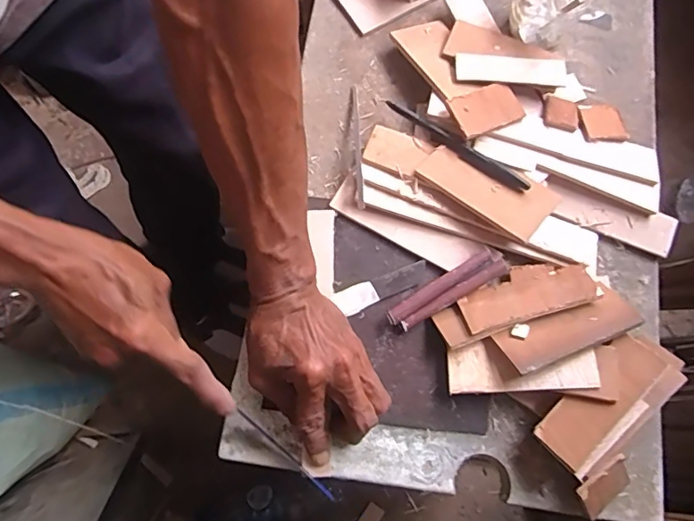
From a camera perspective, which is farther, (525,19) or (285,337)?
(525,19)

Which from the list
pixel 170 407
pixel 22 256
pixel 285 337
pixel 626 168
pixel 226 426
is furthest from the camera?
pixel 170 407

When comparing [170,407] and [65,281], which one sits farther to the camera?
[170,407]

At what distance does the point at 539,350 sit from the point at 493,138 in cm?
19.1

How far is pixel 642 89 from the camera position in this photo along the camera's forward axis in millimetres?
506

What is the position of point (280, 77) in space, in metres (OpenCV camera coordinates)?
(-0.037, -0.101, 0.290)

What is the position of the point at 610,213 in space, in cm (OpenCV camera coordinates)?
(23.4, -4.2, 46.0)

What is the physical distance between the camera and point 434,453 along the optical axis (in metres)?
0.411

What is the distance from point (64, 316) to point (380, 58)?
363mm

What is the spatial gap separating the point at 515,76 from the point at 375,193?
17.8 centimetres

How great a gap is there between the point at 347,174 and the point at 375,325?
0.144 m

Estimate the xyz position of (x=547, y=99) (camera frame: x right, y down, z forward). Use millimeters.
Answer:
(190, -152, 493)

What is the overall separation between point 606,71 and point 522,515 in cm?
74.2

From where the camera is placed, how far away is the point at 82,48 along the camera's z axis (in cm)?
48.2

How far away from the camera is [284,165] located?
33.0cm

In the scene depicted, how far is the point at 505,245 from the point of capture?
0.450 m

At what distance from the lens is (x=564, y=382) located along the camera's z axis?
394 millimetres

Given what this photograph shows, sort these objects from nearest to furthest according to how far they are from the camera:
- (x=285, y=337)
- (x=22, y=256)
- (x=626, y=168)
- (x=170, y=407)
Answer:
(x=22, y=256) < (x=285, y=337) < (x=626, y=168) < (x=170, y=407)

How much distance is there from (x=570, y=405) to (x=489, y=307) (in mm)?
93

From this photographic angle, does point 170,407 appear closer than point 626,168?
No

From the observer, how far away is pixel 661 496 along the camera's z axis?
1.312 ft

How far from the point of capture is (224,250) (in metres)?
0.984

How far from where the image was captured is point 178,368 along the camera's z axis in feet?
1.213
